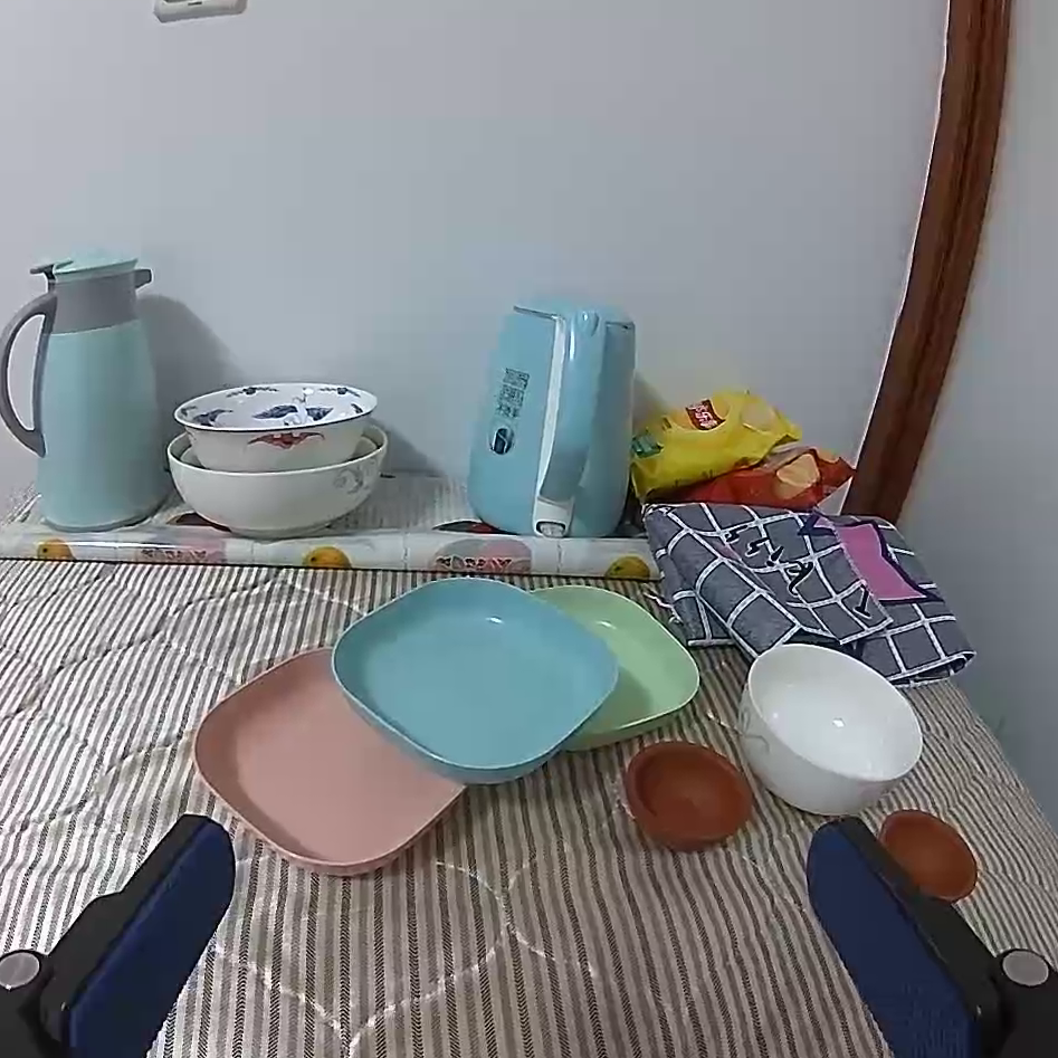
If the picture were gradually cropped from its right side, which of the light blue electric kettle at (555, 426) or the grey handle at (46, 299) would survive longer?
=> the grey handle
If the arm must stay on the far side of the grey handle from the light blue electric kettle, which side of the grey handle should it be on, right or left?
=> left
